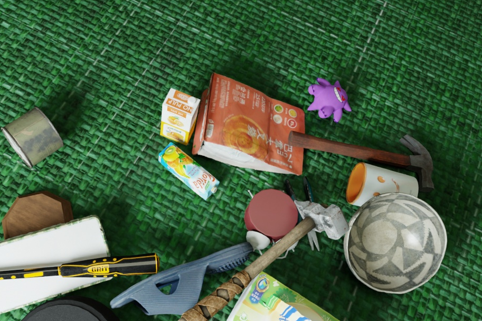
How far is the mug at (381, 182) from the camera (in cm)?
92.3
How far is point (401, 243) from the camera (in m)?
0.835
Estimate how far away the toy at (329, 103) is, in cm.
101.2
